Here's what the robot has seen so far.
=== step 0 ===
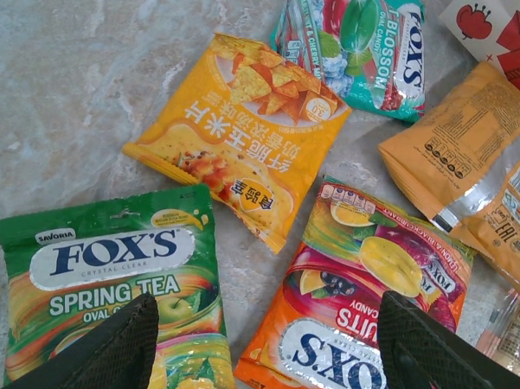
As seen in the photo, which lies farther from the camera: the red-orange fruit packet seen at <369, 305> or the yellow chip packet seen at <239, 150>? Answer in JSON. {"value": "yellow chip packet"}
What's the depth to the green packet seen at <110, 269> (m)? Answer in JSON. {"value_m": 0.208}
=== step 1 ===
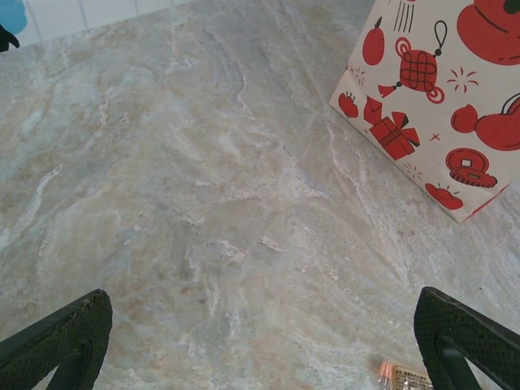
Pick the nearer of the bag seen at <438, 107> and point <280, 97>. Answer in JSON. {"value": "bag seen at <438, 107>"}
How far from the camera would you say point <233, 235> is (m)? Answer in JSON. {"value_m": 0.296}
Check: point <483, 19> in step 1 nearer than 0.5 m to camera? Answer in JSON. {"value": true}
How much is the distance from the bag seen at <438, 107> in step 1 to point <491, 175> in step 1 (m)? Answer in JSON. {"value_m": 0.079}
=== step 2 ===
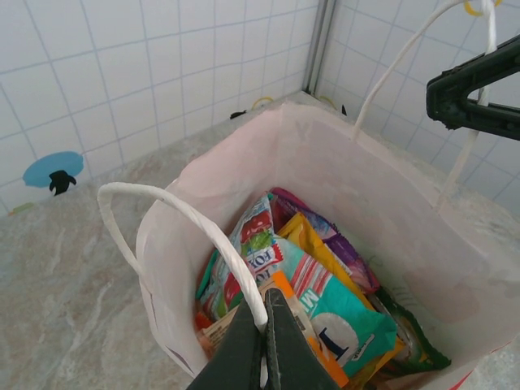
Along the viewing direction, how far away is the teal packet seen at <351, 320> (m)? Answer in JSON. {"value_m": 0.213}
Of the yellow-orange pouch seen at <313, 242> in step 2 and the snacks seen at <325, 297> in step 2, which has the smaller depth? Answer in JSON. {"value": "snacks"}
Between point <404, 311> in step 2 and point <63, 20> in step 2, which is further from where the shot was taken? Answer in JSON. {"value": "point <63, 20> in step 2"}
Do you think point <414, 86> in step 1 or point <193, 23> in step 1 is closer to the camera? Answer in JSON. {"value": "point <414, 86> in step 1"}
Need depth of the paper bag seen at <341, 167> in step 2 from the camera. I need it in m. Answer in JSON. {"value_m": 0.263}
